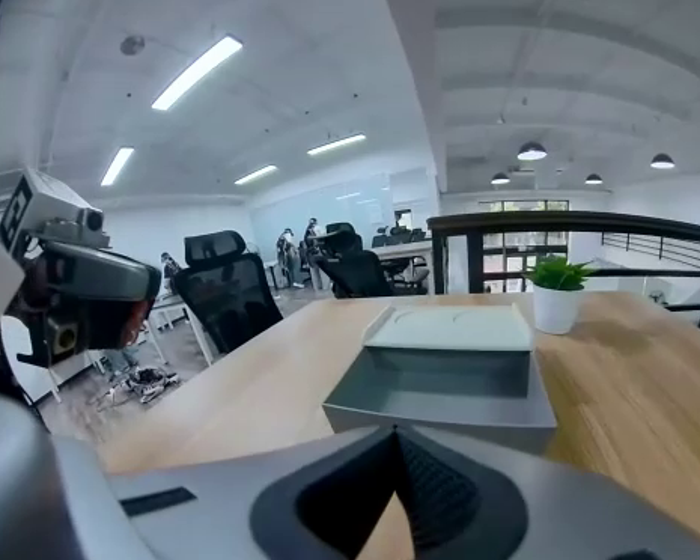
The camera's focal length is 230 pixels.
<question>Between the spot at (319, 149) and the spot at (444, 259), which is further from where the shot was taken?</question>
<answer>The spot at (319, 149)</answer>
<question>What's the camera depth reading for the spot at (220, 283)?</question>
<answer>Roughly 46.9 in</answer>
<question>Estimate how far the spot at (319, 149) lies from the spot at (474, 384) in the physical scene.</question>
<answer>Roughly 207.1 in</answer>
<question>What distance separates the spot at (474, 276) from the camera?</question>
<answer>Roughly 32.3 in</answer>
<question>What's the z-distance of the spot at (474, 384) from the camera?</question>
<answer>Roughly 10.3 in</answer>
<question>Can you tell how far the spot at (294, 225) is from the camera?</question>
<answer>Roughly 224.7 in</answer>
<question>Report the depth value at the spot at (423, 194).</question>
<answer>Roughly 185.7 in</answer>
